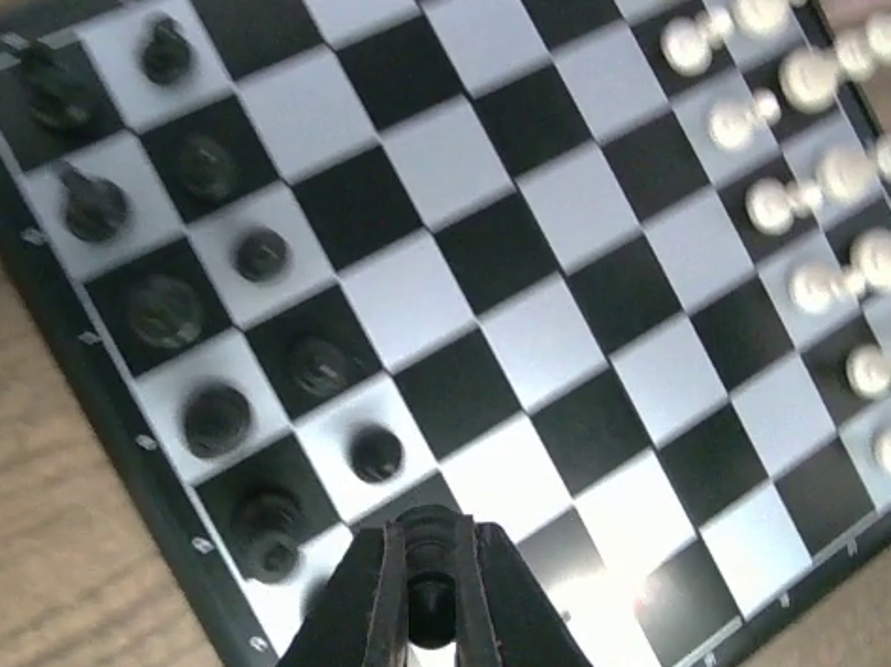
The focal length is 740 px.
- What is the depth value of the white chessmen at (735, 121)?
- Estimated at 245 mm.
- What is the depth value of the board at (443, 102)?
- Estimated at 230 mm.
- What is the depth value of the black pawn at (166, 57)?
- Estimated at 204 mm.
